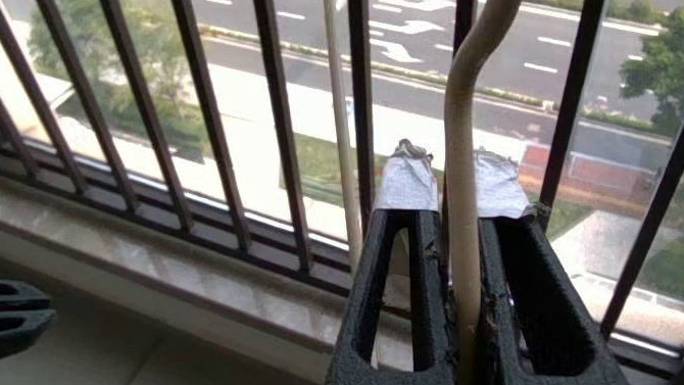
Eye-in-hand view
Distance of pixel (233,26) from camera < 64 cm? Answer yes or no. No
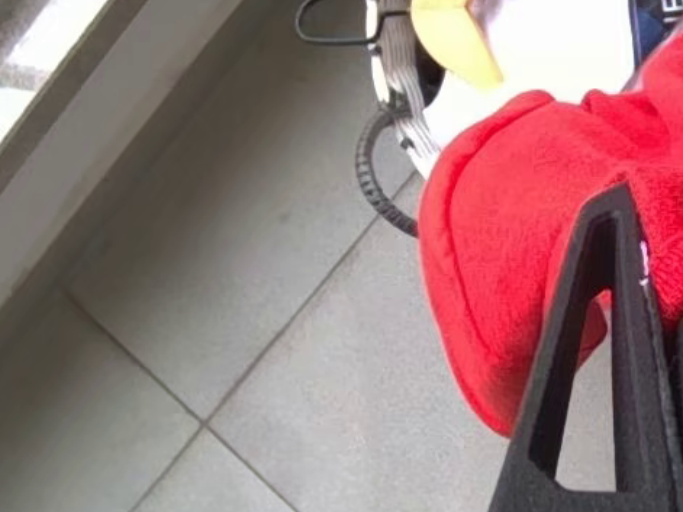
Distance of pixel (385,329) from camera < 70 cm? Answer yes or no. No
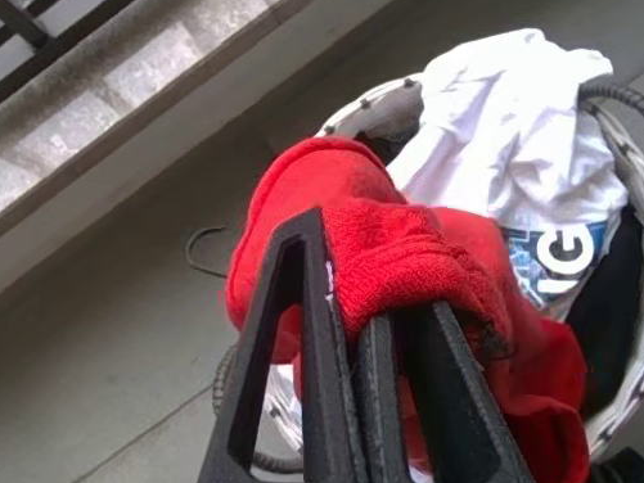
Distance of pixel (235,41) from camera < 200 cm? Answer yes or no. Yes
